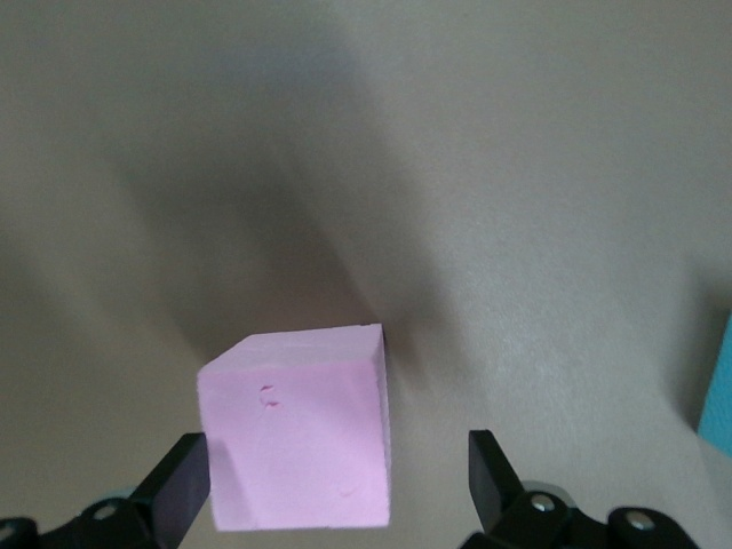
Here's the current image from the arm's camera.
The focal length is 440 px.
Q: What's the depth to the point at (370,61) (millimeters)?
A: 192
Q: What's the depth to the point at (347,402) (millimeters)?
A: 147
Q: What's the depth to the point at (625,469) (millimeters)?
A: 202
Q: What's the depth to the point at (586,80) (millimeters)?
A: 186
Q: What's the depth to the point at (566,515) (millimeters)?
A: 100
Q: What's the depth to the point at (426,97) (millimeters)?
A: 192
